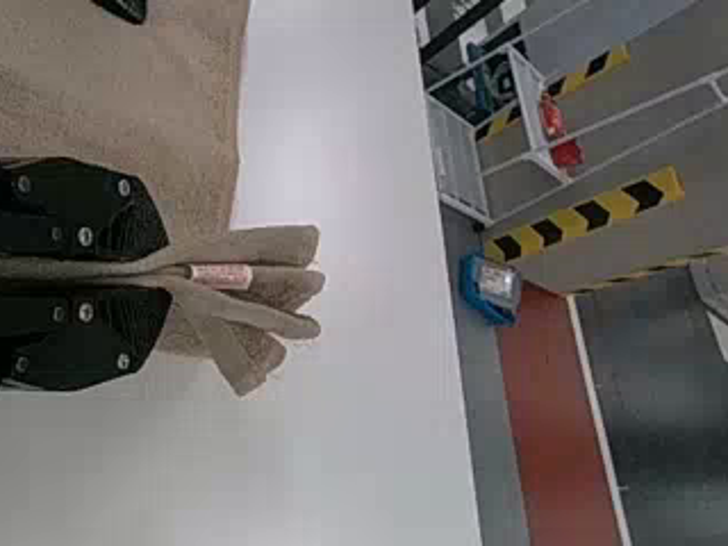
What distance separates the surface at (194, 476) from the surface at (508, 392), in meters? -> 2.059m
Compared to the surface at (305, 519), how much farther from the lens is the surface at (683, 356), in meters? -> 4.124m
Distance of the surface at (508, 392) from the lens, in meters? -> 2.155m
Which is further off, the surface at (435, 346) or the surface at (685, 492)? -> The surface at (685, 492)
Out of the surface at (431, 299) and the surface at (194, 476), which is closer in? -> The surface at (194, 476)
